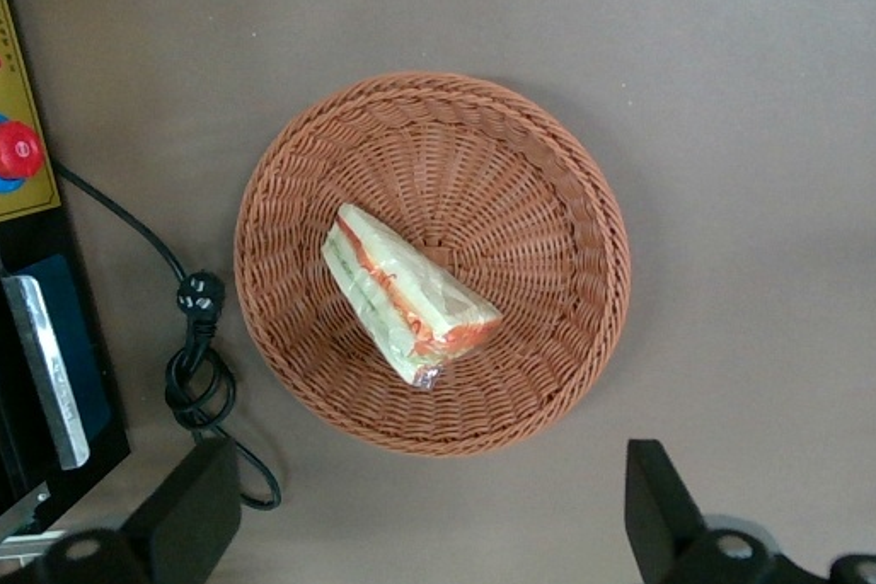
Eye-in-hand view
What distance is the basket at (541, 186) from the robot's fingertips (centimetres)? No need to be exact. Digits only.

36

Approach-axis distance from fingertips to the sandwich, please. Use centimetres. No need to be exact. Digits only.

28

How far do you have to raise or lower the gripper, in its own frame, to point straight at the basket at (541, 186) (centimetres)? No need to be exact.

3 up

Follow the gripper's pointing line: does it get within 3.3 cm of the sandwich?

No.

